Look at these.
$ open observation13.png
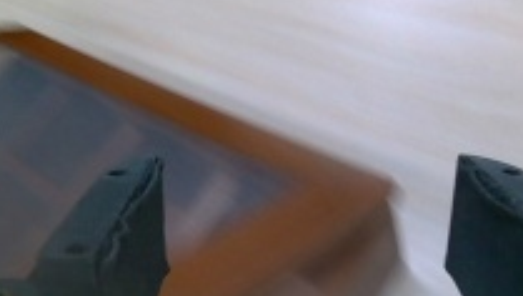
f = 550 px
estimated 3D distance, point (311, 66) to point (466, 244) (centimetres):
24
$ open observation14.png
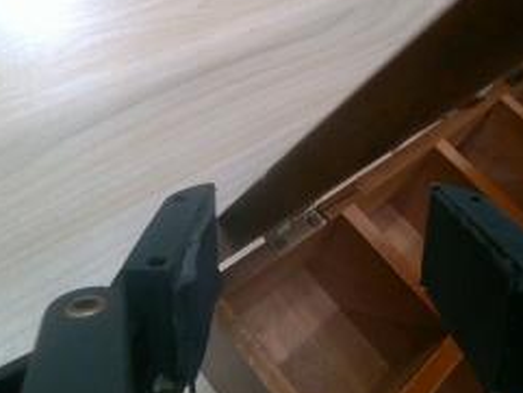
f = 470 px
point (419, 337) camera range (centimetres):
17
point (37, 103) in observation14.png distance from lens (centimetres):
23
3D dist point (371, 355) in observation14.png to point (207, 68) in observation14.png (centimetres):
18
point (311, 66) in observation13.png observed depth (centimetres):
32
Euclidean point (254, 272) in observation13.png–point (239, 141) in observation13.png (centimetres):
8
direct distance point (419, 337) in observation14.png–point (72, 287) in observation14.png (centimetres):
14
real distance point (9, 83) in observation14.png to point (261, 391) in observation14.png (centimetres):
19
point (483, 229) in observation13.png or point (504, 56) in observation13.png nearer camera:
point (483, 229) in observation13.png
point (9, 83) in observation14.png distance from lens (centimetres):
23
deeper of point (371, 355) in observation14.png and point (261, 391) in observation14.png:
point (371, 355) in observation14.png
